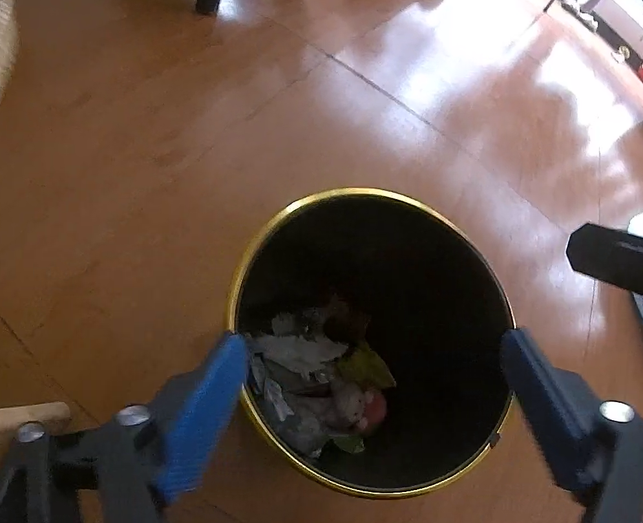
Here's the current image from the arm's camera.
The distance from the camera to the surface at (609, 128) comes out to 47.3 in.
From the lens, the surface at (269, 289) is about 17.5 in away.
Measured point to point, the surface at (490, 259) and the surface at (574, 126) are 30.9 in apart.
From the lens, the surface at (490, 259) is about 27.7 in away.
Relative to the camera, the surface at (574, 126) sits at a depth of 42.5 in.
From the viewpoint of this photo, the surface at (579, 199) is 35.7 in away.
